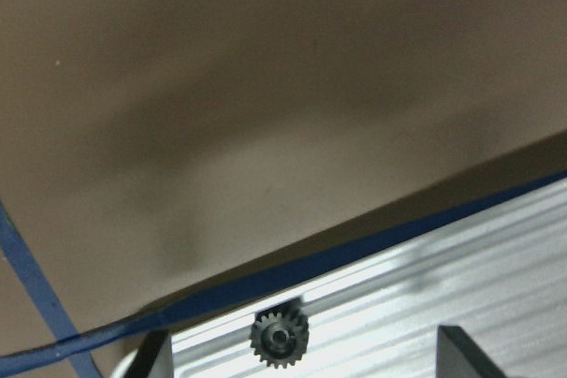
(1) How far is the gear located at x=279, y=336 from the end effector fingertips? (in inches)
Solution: 0.3 in
